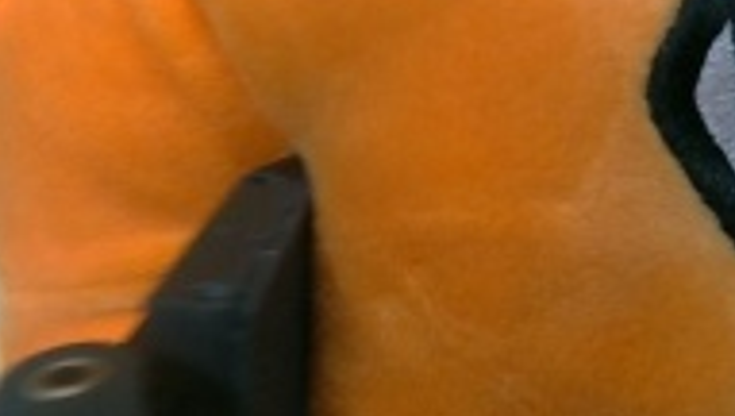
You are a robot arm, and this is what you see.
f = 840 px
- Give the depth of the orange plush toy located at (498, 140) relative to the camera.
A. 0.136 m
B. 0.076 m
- B
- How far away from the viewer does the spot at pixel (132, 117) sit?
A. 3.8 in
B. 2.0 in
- A
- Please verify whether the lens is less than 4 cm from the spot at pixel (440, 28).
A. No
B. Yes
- A
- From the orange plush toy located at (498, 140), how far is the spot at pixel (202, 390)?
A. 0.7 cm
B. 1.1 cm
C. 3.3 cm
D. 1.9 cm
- C
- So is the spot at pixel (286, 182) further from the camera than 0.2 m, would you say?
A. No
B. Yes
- A
